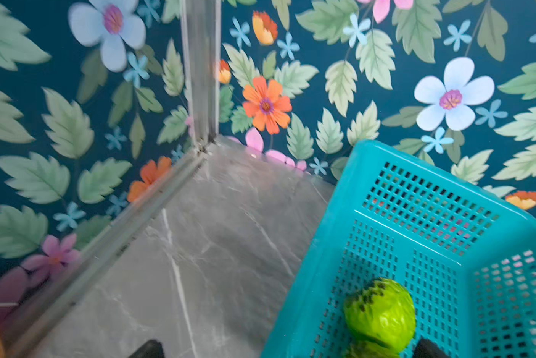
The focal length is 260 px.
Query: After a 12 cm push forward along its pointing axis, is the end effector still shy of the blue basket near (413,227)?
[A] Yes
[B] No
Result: A
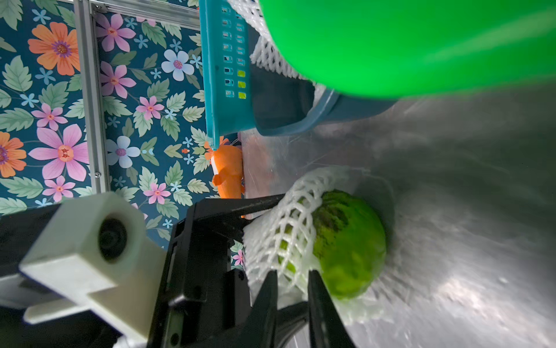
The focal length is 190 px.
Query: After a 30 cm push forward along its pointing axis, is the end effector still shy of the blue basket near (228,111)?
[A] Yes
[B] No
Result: B
